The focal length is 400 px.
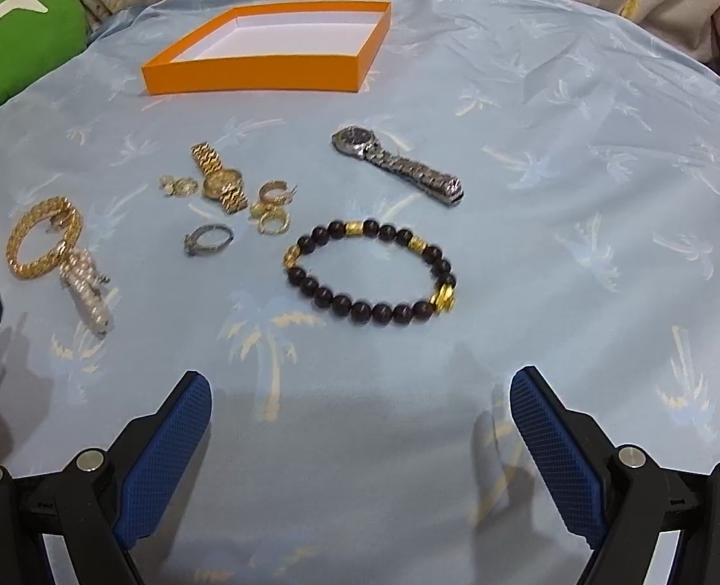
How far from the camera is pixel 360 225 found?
0.184 m

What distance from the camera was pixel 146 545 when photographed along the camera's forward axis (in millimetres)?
99

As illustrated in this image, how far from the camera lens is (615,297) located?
0.158 m

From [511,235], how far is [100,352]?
0.197 meters

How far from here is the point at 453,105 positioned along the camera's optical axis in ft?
0.893

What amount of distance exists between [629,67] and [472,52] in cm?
23.2

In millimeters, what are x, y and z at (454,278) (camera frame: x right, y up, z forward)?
(39, 6, 163)

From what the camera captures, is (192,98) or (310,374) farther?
(192,98)

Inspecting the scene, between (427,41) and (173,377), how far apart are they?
15.28 inches

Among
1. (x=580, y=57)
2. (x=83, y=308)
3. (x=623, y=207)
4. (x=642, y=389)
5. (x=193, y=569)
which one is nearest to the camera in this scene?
(x=193, y=569)

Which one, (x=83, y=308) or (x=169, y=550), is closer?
(x=169, y=550)

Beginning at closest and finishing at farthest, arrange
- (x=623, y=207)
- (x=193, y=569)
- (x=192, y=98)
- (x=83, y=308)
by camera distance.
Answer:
(x=193, y=569) → (x=83, y=308) → (x=623, y=207) → (x=192, y=98)

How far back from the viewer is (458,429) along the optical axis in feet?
0.419

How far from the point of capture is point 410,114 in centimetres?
26.1

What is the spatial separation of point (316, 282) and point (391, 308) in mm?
33

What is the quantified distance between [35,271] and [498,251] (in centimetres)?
24.8

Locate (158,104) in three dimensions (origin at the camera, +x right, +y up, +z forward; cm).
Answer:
(-17.9, 16.2, 29.2)

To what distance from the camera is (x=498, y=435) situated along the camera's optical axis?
0.410 ft

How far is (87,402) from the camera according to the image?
0.430ft

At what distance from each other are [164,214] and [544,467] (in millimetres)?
209

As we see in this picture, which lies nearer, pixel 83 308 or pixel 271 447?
pixel 271 447

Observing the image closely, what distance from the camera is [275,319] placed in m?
0.158

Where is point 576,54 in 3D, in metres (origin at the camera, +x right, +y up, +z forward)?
(0.227, 0.245, 0.318)
